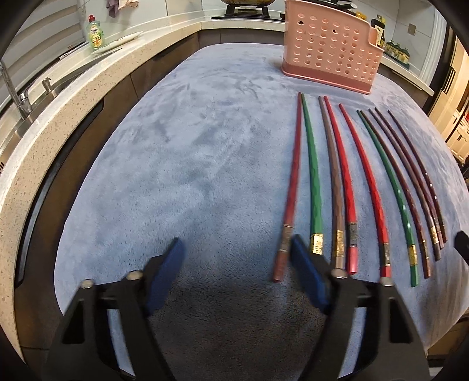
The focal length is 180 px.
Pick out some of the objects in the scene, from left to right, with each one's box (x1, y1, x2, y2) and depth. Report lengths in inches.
red chopstick: [273, 92, 302, 283], 4.3 in
green chopstick: [301, 93, 323, 255], 4.5 in
brown chopstick: [319, 97, 346, 270], 4.0 in
red chopstick: [324, 96, 358, 275], 4.1 in

